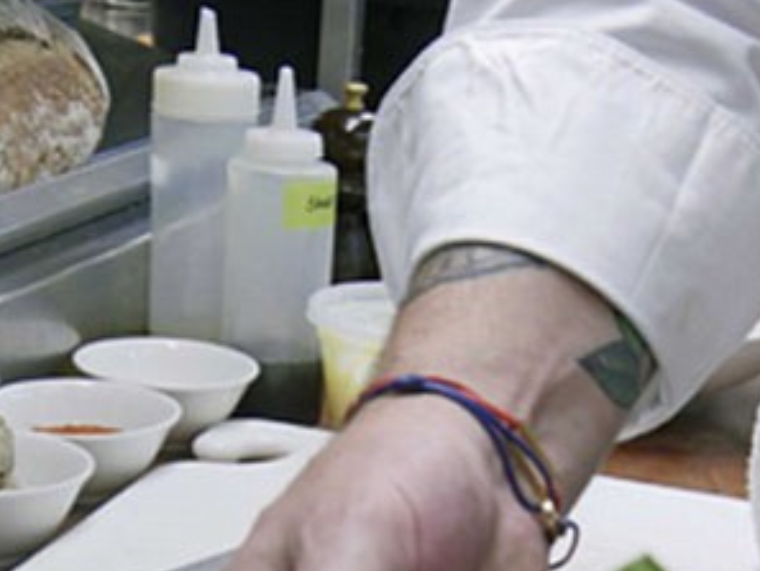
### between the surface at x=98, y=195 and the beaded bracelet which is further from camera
The surface at x=98, y=195

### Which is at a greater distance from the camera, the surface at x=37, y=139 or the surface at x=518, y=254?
The surface at x=37, y=139

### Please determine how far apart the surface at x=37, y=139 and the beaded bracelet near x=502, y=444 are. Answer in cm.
50.1 centimetres

